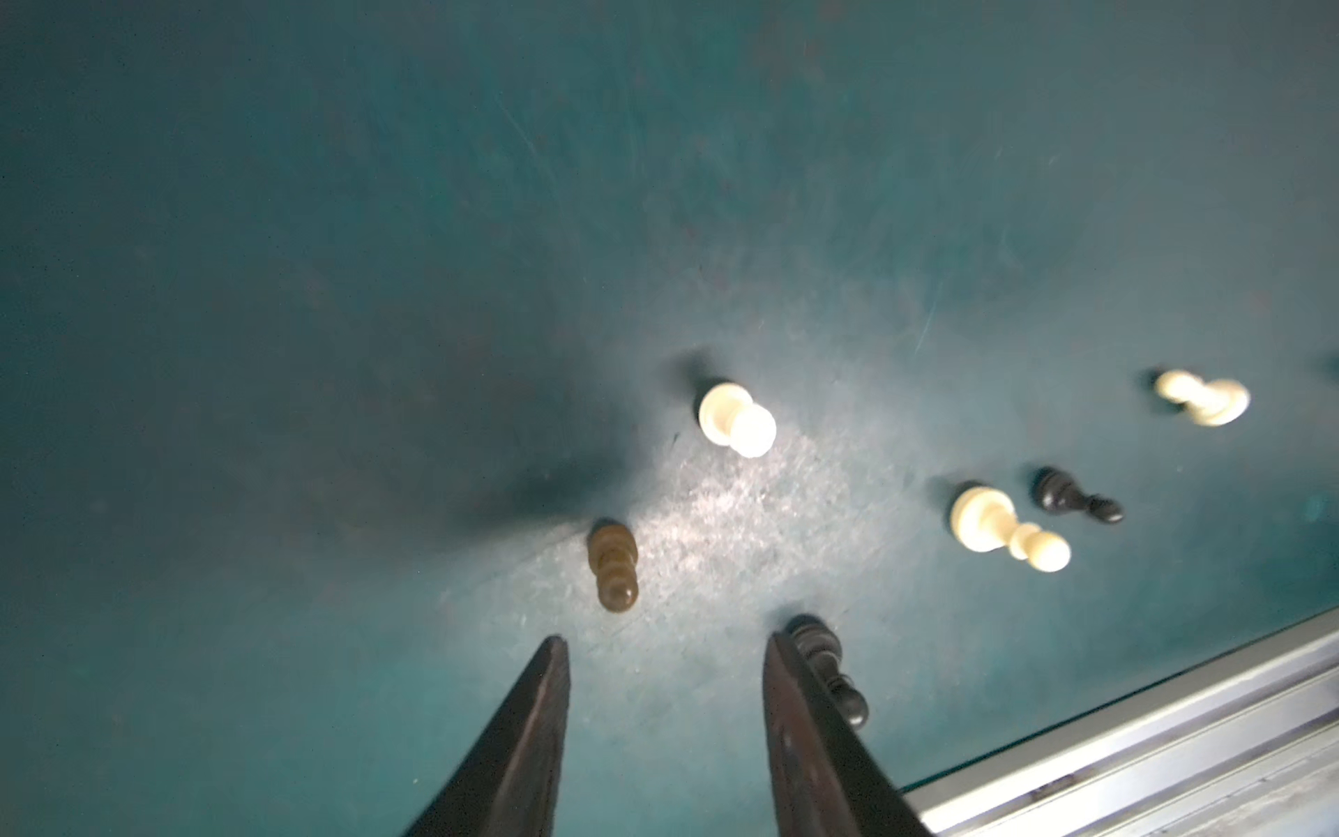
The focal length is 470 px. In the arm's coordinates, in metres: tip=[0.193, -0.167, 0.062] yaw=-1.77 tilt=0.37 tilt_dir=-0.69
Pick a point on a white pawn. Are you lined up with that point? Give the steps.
White pawn: pixel (983, 515)
Where the gripper would land: (644, 593)
Offset right in the image ≈ 0.118 m
Offset up in the image ≈ 0.006 m
Image right, in the arm's axes = (cos(yaw), sin(yaw)) = (cos(-1.77), sin(-1.77)) = (-0.198, -0.980)
Image up, in the arm's axes = (-sin(yaw), cos(yaw)) = (0.980, -0.198)
Move = offset right * image right + offset up * image up = 0.118 * (-0.198, -0.980) + 0.006 * (0.980, -0.198) = (-0.017, -0.117) m
Goal = tip + move = (0.193, -0.167) + (-0.017, -0.117) = (0.176, -0.284) m
Length of the move = sqrt((-0.017)^2 + (-0.117)^2) = 0.118 m
Lined up (within 0.02 m)? 0.118 >= 0.02, so no
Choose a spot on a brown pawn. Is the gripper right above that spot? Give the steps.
Brown pawn: pixel (611, 545)
Where the gripper would land: (644, 593)
Offset right in the image ≈ -0.007 m
Offset up in the image ≈ 0.007 m
Image right, in the arm's axes = (cos(yaw), sin(yaw)) = (cos(-1.77), sin(-1.77)) = (-0.198, -0.980)
Image up, in the arm's axes = (-sin(yaw), cos(yaw)) = (0.980, -0.198)
Move = offset right * image right + offset up * image up = -0.007 * (-0.198, -0.980) + 0.007 * (0.980, -0.198) = (0.008, 0.005) m
Goal = tip + move = (0.193, -0.167) + (0.008, 0.005) = (0.201, -0.162) m
Length of the move = sqrt(0.008^2 + 0.005^2) = 0.009 m
Lined up (within 0.02 m)? 0.009 < 0.02, so yes
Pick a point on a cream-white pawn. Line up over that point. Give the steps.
Cream-white pawn: pixel (1215, 402)
Where the gripper would land: (644, 593)
Offset right in the image ≈ 0.214 m
Offset up in the image ≈ 0.039 m
Image right, in the arm's axes = (cos(yaw), sin(yaw)) = (cos(-1.77), sin(-1.77)) = (-0.198, -0.980)
Image up, in the arm's axes = (-sin(yaw), cos(yaw)) = (0.980, -0.198)
Move = offset right * image right + offset up * image up = 0.214 * (-0.198, -0.980) + 0.039 * (0.980, -0.198) = (-0.004, -0.217) m
Goal = tip + move = (0.193, -0.167) + (-0.004, -0.217) = (0.189, -0.384) m
Length of the move = sqrt((-0.004)^2 + (-0.217)^2) = 0.217 m
Lined up already (within 0.02 m)? 0.217 >= 0.02, so no
